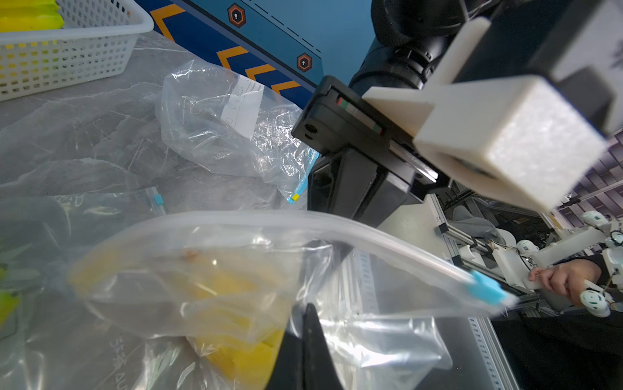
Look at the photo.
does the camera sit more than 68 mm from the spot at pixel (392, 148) yes
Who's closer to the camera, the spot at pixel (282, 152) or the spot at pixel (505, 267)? spot at pixel (282, 152)
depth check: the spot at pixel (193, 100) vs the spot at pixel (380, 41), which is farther spot at pixel (193, 100)
